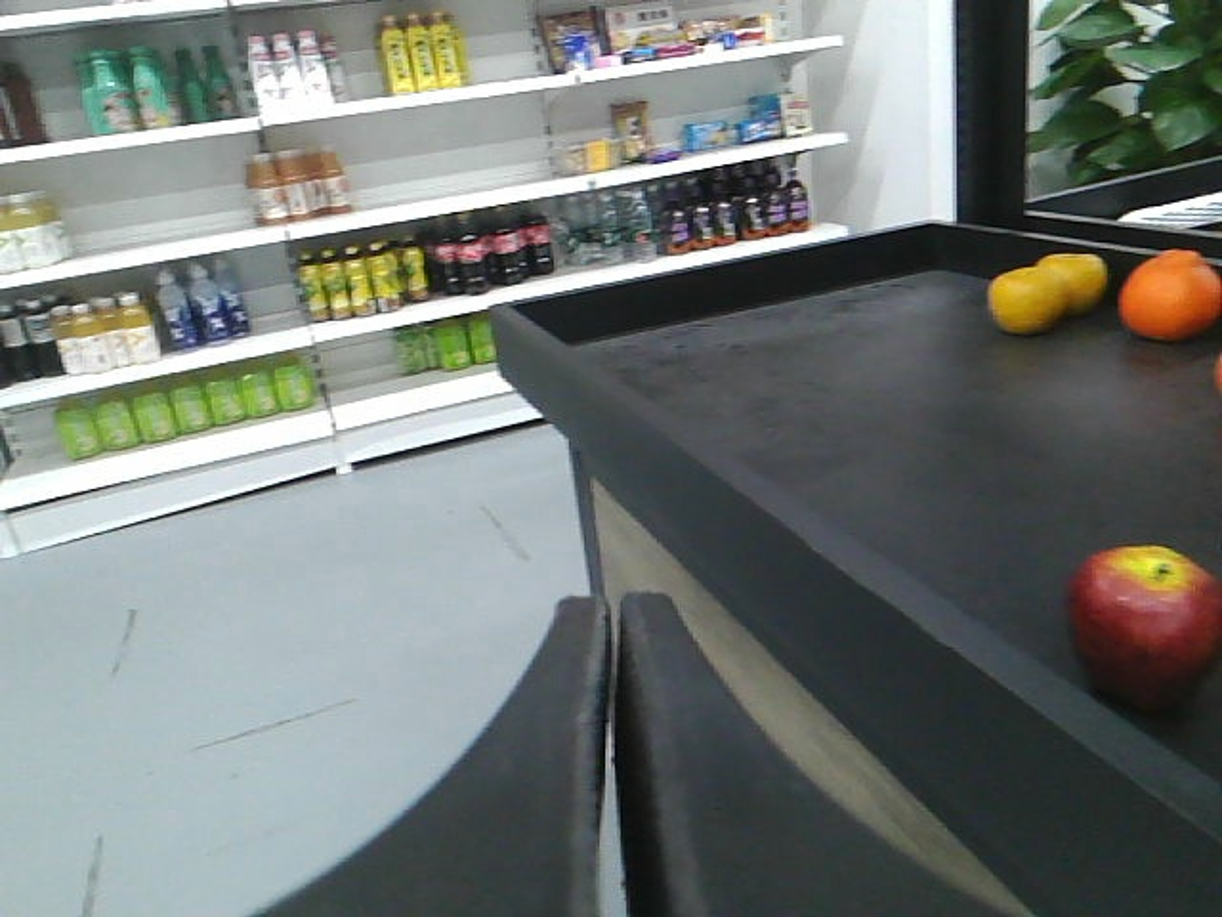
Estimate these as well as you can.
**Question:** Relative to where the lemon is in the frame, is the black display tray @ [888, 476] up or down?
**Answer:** down

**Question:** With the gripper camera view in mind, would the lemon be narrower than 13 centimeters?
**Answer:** yep

